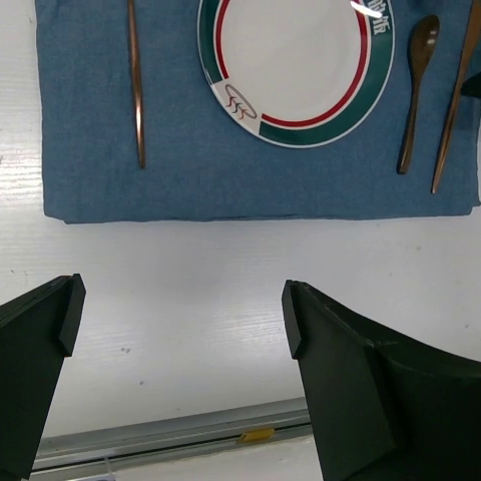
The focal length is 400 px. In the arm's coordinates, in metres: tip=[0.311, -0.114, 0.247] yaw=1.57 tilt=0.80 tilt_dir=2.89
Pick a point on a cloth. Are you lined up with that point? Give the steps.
Cloth: pixel (210, 170)
Where the gripper would land if it went straight down: (128, 234)
Offset right in the picture ≈ 0.077 m
Offset up in the picture ≈ 0.061 m
Picture right, in the arm's axes = (cos(yaw), sin(yaw)) = (cos(1.57), sin(1.57)) = (0.001, 1.000)
Picture up, in the arm's axes = (-sin(yaw), cos(yaw)) = (-1.000, 0.001)
Move = offset right × picture right + offset up × picture up = 0.077 × (0.001, 1.000) + 0.061 × (-1.000, 0.001) = (-0.061, 0.077) m
Target = tip + move = (0.311, -0.114) + (-0.061, 0.077) = (0.250, -0.037) m
Distance to move = √((-0.061)² + 0.077²) = 0.098 m
Lined up (within 0.02 m)? 0.098 ≥ 0.02, so no
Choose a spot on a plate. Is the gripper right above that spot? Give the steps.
Plate: pixel (298, 69)
Where the gripper would land if it went straight down: (128, 234)
Offset right in the picture ≈ 0.165 m
Offset up in the picture ≈ 0.162 m
Picture right, in the arm's axes = (cos(yaw), sin(yaw)) = (cos(1.57), sin(1.57)) = (0.001, 1.000)
Picture up, in the arm's axes = (-sin(yaw), cos(yaw)) = (-1.000, 0.001)
Move = offset right × picture right + offset up × picture up = 0.165 × (0.001, 1.000) + 0.162 × (-1.000, 0.001) = (-0.162, 0.165) m
Target = tip + move = (0.311, -0.114) + (-0.162, 0.165) = (0.149, 0.051) m
Distance to move = √((-0.162)² + 0.165²) = 0.231 m
Lined up (within 0.02 m)? 0.231 ≥ 0.02, so no
